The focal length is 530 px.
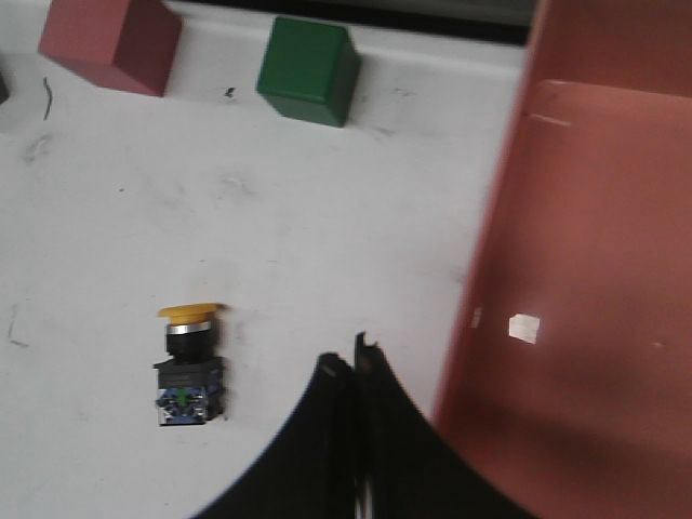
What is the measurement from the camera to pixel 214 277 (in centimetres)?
38.3

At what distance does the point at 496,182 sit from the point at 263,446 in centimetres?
23.9

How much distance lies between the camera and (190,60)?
40.2cm

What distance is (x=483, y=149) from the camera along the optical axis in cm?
34.6

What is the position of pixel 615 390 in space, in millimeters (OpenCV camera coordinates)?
(160, 84, 315)

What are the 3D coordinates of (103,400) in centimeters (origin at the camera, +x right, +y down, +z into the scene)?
(-17.5, 11.2, 39.3)

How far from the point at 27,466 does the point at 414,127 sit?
0.376 meters

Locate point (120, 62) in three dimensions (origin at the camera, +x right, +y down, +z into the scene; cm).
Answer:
(-14.5, -12.1, 35.2)

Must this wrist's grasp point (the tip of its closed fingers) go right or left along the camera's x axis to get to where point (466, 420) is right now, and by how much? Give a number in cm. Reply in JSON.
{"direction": "right", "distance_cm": 7.4}

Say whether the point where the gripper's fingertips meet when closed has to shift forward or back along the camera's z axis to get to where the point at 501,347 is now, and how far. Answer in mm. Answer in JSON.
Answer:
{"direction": "forward", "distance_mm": 213}

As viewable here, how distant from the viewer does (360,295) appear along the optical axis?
358 mm

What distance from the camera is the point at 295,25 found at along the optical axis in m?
0.330

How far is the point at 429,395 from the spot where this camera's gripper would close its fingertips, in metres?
0.239

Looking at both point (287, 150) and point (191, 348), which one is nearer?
point (191, 348)

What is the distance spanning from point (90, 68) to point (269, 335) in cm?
21.9

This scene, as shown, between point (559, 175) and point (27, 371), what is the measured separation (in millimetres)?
405

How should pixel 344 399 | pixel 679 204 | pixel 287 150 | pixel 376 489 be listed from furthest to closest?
pixel 287 150 > pixel 679 204 > pixel 344 399 > pixel 376 489

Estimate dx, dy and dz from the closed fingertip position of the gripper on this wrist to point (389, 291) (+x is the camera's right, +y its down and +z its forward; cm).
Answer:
(2.9, -0.2, 23.7)

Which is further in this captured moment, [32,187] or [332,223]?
[32,187]

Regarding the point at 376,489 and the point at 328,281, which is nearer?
the point at 376,489

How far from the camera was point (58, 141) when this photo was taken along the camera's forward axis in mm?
421

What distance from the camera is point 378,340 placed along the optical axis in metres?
0.352

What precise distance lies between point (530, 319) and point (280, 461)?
283 millimetres

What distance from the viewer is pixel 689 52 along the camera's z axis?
0.273 meters

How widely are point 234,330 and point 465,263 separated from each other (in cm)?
16.7

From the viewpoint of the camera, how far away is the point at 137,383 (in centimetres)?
38.9

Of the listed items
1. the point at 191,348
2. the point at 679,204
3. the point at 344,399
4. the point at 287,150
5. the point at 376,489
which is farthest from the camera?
the point at 287,150
